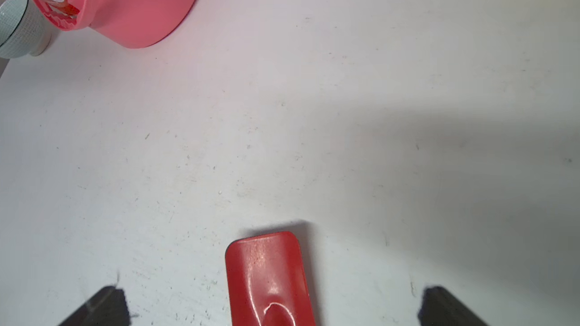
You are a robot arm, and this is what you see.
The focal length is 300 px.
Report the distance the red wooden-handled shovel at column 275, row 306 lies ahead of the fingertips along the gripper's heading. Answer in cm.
8
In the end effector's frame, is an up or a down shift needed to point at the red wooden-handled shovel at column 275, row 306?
down
